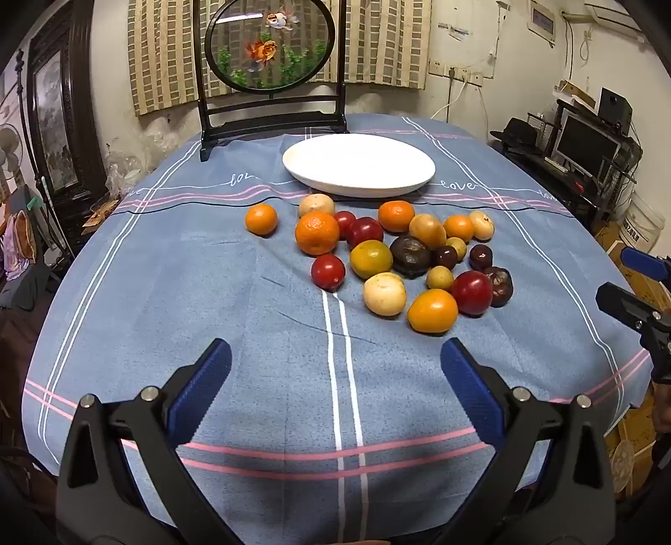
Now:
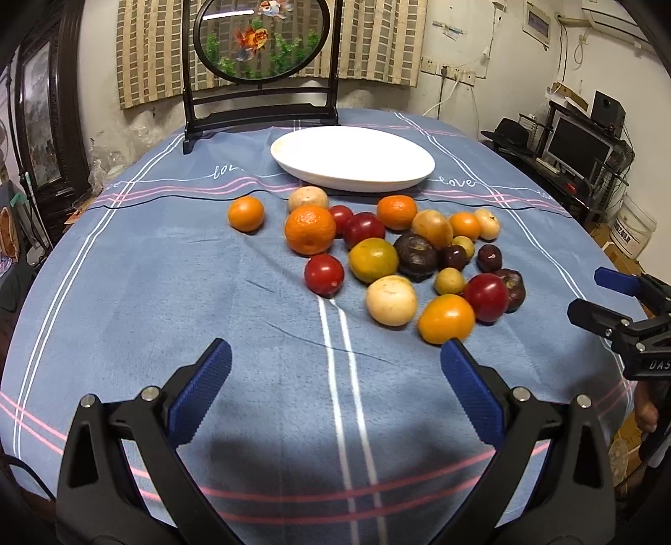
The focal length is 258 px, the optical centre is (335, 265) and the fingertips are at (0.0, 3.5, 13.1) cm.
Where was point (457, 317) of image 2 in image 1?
[440, 308]
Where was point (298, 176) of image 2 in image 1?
[308, 183]
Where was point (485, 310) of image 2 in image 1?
[470, 304]
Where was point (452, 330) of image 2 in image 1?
[436, 320]
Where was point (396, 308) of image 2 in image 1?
[387, 300]
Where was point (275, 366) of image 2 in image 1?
[284, 347]
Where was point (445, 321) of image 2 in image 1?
[430, 312]
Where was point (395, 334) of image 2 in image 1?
[387, 323]
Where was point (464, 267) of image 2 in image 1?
[455, 265]
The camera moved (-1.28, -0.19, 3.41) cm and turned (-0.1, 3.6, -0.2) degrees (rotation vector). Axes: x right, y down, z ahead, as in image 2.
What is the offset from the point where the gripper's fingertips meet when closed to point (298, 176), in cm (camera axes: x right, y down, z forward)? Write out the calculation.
Same point in image 1: (308, 183)
Lens distortion: small
Corrected for the turn = (308, 183) rotated by (0.1, -3.6, 0.2) degrees = (292, 182)
Shift in x = 292 − 298 = -6 px, too small to triangulate
Depth ≈ 31.4 cm
Right of the camera ≈ -4.7 cm
Down from the camera ≈ -11.5 cm
Offset = (right, down, depth) − fingertips = (-4.7, -11.5, 31.4) − (0.0, 3.5, 13.1) = (-4.7, -15.0, 18.3) cm
Between the fingers? no
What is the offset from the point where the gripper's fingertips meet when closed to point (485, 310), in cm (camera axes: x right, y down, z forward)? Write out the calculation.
Same point in image 1: (470, 304)
Lens distortion: too large to triangulate
Depth ≈ 17.7 cm
Right of the camera ≈ 11.8 cm
Down from the camera ≈ 3.6 cm
Offset = (right, down, depth) − fingertips = (11.8, 3.6, 17.7) − (0.0, 3.5, 13.1) = (11.8, 0.1, 4.6) cm
Between the fingers? no
